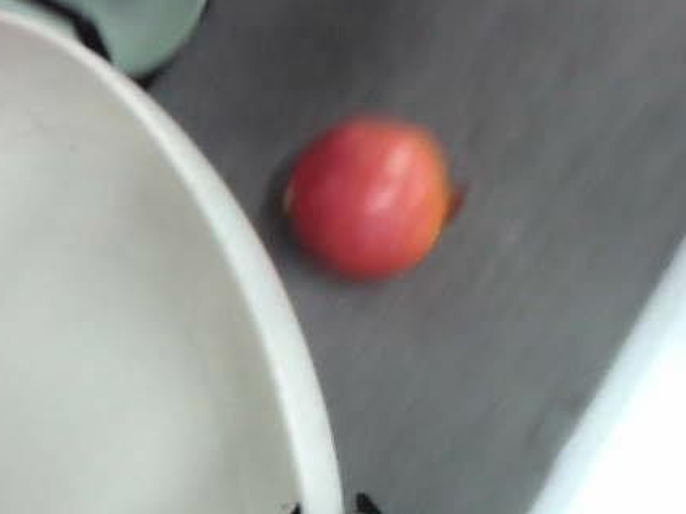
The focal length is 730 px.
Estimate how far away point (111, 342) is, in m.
0.164
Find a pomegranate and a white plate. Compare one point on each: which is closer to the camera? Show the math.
Pomegranate: pixel (368, 195), depth ≈ 34.5 cm
White plate: pixel (65, 420), depth ≈ 17.5 cm
Depths: 17.5 < 34.5
Closer to the camera: white plate
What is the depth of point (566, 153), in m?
0.417
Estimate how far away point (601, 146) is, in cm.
41.8
